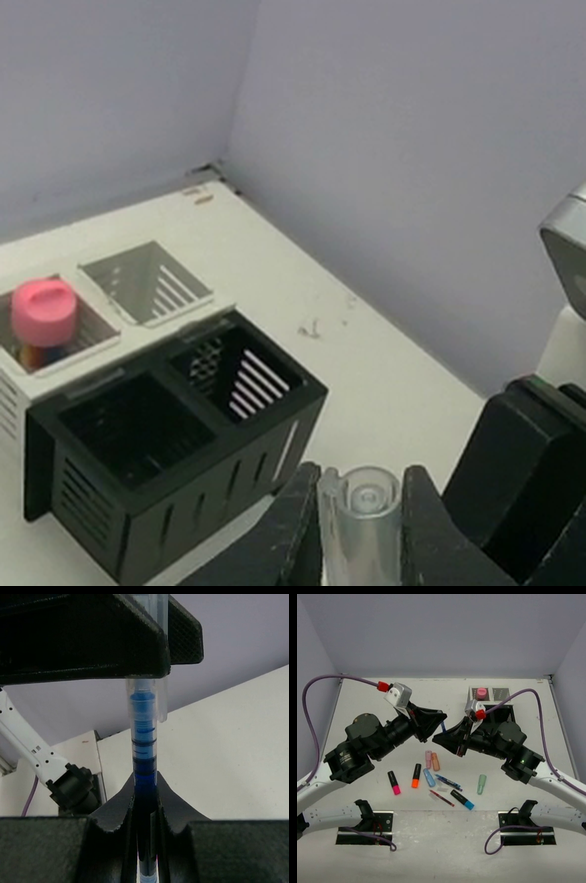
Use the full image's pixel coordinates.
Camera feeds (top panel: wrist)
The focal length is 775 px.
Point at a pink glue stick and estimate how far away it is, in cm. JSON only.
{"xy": [44, 315], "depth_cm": 53.0}
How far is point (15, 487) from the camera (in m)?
0.60
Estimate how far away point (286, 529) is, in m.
0.11
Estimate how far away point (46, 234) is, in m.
0.80
